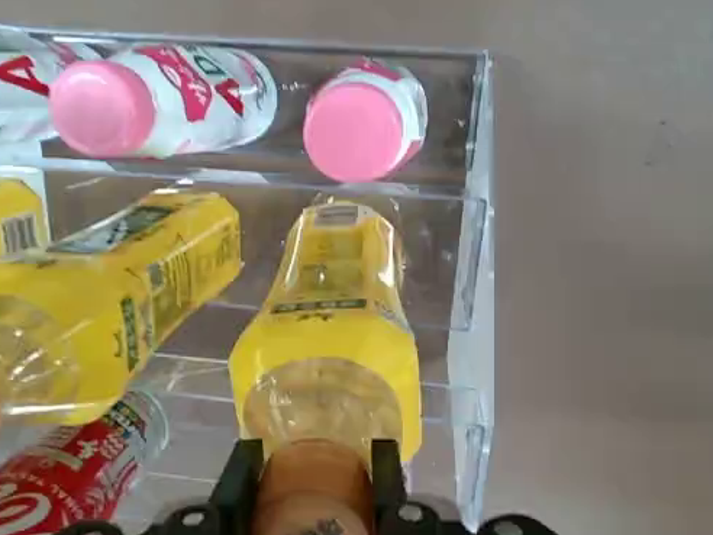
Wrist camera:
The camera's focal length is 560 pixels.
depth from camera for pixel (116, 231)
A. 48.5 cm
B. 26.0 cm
B. 26.0 cm
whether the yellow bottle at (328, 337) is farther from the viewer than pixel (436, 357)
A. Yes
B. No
B. No
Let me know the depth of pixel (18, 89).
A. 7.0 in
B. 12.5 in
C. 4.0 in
B. 12.5 in
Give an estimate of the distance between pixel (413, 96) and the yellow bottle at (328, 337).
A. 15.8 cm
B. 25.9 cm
A. 15.8 cm
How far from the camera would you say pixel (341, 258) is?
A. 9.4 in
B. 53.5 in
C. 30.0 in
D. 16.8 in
A. 9.4 in
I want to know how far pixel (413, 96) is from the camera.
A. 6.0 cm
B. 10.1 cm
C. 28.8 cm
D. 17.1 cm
C. 28.8 cm
